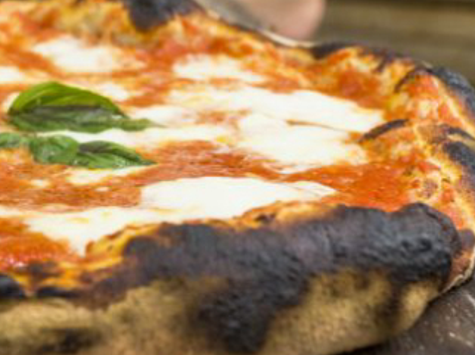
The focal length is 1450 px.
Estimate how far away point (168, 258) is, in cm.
46.6
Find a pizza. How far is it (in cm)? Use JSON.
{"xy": [53, 186], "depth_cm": 55.3}
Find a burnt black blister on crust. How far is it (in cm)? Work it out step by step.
Location: (282, 264)
Edges: (87, 293), (459, 240)
Apparent size = √((459 - 87)² + (293 - 240)²) = 376 px
Actual size ≈ 12.2 cm
Distance = focal length · actual size / apparent size = 1450 · 12.2 / 376 = 47.0 cm
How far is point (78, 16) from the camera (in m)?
0.77
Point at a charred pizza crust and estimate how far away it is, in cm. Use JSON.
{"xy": [120, 298], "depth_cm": 45.8}
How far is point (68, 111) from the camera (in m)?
0.62
